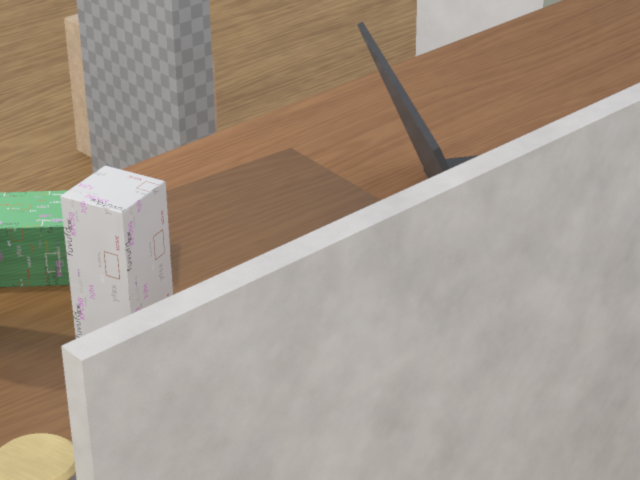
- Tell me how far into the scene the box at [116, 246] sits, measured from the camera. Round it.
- ~1.4 meters
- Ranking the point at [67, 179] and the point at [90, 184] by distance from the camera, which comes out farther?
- The point at [67, 179]
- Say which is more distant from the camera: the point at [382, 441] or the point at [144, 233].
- The point at [144, 233]
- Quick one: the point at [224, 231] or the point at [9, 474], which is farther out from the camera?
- The point at [224, 231]
